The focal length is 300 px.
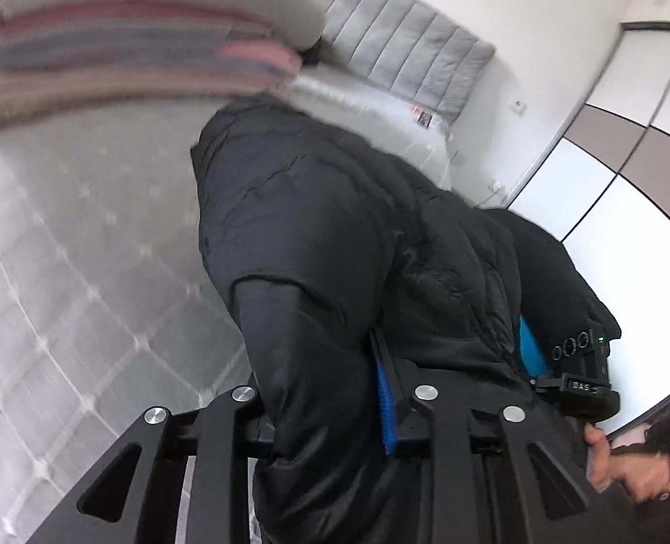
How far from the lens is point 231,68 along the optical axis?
54.4 cm

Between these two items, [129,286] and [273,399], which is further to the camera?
[129,286]

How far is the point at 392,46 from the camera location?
4.286 feet

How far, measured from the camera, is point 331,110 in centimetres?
84.2

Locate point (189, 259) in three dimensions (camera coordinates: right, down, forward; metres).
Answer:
(-0.140, -0.011, 0.263)

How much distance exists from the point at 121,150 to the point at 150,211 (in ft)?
0.563

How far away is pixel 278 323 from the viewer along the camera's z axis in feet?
0.257

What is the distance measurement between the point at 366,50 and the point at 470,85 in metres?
0.642

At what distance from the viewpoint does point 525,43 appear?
1107mm

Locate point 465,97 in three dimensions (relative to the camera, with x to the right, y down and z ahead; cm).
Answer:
(77.3, -100.9, 140.2)

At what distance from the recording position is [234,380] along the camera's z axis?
0.686ft

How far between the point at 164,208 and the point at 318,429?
31.0 centimetres

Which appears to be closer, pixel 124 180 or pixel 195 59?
pixel 124 180

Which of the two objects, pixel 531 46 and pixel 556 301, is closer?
pixel 556 301

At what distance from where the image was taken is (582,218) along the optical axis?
102.1 centimetres

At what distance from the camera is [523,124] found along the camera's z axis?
4.807 feet

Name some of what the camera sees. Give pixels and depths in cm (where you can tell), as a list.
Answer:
- quilted bed (69,261)
- padded grey headboard (405,44): 128.5 cm
- black puffer coat (333,237): 9.6 cm

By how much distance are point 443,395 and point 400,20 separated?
6.140 feet
